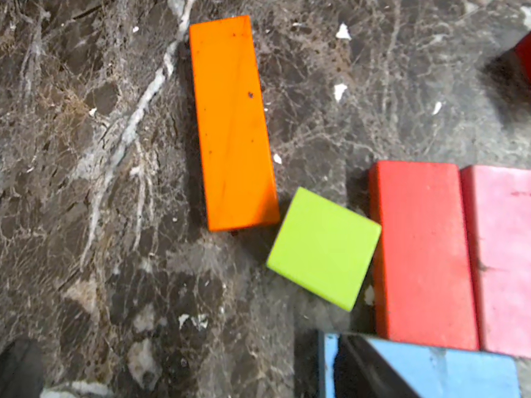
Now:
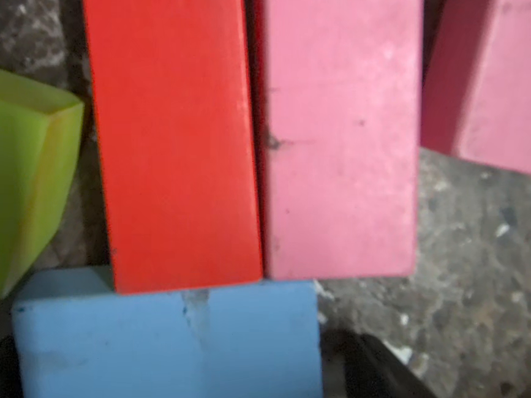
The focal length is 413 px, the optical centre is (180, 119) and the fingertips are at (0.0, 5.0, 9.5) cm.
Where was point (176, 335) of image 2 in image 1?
[426, 374]
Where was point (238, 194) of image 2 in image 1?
[462, 292]
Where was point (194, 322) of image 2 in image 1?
[437, 368]
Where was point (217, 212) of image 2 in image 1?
[449, 301]
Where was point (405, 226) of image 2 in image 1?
out of view
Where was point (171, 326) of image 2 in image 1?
[422, 367]
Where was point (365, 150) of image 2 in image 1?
out of view
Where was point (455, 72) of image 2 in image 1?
out of view
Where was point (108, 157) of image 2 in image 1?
[387, 258]
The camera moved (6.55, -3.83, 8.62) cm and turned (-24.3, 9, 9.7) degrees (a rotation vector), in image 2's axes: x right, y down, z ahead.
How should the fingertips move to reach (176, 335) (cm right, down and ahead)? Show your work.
Same point in image 1: (426, 374)
Lens distortion: small
Without the rotation = (426, 374) rotated by (24.3, -9, -9.7) degrees = (339, 133)
Parallax in y = 133 - 335 = -202 px
Pixels from centre = 133 - 119 = 14 px
Depth = (focal length * move down - pixels from centre * move ahead) / parallax = (413 * (-3.83) - 14 * 8.62) / (-202) = (-1581.79 - 120.68) / (-202) = -1702.47 / (-202) = 8.4 cm
Right of the camera ~ -0.1 cm
Down from the camera ~ 4.1 cm
From the fingertips = (right, down, depth) - fingertips = (-0.1, 4.1, 8.4) - (0.0, 5.0, 9.5) = (-0.1, -0.9, -1.1) cm
Is that point where the fingertips would close? maybe
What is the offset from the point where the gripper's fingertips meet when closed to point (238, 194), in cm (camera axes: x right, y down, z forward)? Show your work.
Same point in image 1: (462, 292)
Lens distortion: small
Without the rotation = (462, 292) rotated by (24.3, -9, -9.7) degrees = (371, 65)
Parallax in x = 371 - 238 = 133 px
Pixels from centre = 371 - 180 = 191 px
Depth = (focal length * move right - pixels from centre * move ahead) / parallax = (413 * 6.55 - 191 * 8.62) / 133 = (2705.15 - 1646.42) / 133 = 1058.73 / 133 = 8.0 cm
Right of the camera = (x - centre x) * depth / focal length = (238 - 180) * 8.0 / 413 = 1.1 cm
Down from the camera = (y - centre y) * depth / focal length = (194 - 119) * 8.0 / 413 = 1.5 cm
From the fingertips = (right, down, depth) - fingertips = (1.1, 1.5, 8.0) - (0.0, 5.0, 9.5) = (1.1, -3.5, -1.5) cm
Is that point where the fingertips would close? no
